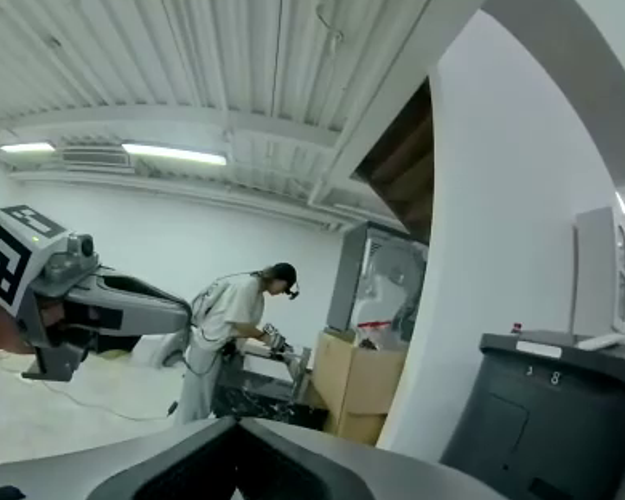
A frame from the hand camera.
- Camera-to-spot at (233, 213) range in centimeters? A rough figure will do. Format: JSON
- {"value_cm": 334}
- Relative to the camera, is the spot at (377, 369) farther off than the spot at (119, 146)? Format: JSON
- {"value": false}
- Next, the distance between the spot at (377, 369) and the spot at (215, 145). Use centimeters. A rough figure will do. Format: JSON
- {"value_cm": 265}
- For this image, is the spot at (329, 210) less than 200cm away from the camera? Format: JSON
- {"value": false}
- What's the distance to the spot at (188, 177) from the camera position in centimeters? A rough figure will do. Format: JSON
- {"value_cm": 330}
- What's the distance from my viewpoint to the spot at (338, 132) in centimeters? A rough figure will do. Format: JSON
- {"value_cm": 228}
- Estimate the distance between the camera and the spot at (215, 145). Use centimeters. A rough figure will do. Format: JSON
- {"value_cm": 253}
